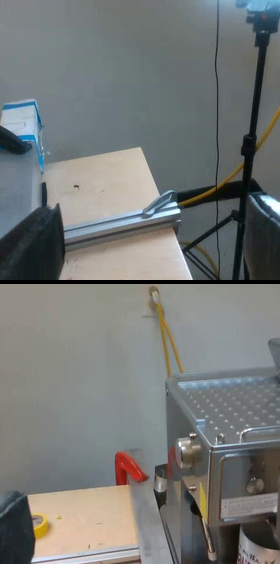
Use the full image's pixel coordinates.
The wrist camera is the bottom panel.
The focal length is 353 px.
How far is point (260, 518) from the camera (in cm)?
39.2
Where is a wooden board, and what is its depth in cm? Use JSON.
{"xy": [87, 519], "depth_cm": 75.3}
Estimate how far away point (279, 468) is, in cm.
36.8
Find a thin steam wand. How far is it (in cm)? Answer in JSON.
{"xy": [205, 535], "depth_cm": 53.1}
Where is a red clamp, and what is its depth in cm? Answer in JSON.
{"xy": [129, 468], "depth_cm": 81.1}
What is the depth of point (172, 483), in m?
0.572
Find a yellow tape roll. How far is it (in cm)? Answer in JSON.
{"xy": [39, 525], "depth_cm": 70.9}
